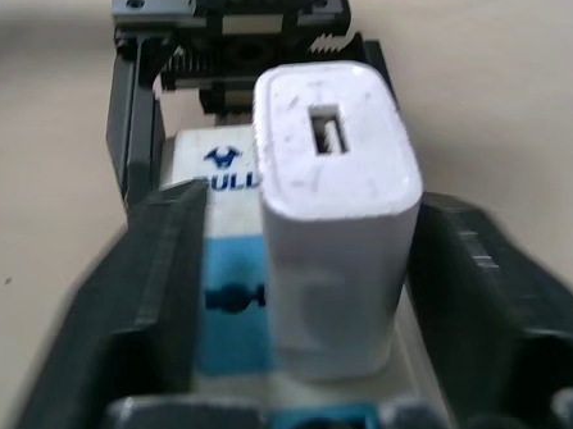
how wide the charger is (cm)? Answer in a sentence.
The span of the charger from edge to edge is 2.2 centimetres.
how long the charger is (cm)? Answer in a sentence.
The true length of the charger, not its pixel size, is 5.7 centimetres.
